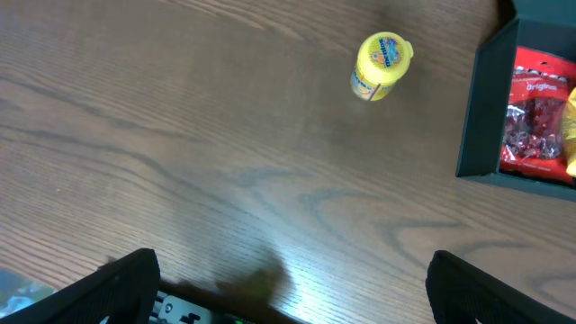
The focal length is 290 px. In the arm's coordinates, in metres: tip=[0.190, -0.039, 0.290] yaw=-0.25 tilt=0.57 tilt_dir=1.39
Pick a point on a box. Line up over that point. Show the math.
Box: at (541, 30)
Where the gripper would land: (298, 211)
Offset right in the image ~ 0.272 m
Offset up in the image ~ 0.210 m
Image right, in the arm's axes = (cos(yaw), sin(yaw)) = (cos(-0.25), sin(-0.25)) = (0.969, -0.247)
Image up, in the arm's axes = (-sin(yaw), cos(yaw)) = (0.247, 0.969)
Move = offset right * image right + offset up * image up = 0.272 * (0.969, -0.247) + 0.210 * (0.247, 0.969) = (0.315, 0.136) m
New position = tip + move = (0.190, -0.039) + (0.315, 0.136) = (0.505, 0.097) m
Distance to move = sqrt(0.315**2 + 0.136**2) = 0.343 m
Lined up to begin with (within 0.02 m)? 0.343 >= 0.02, so no
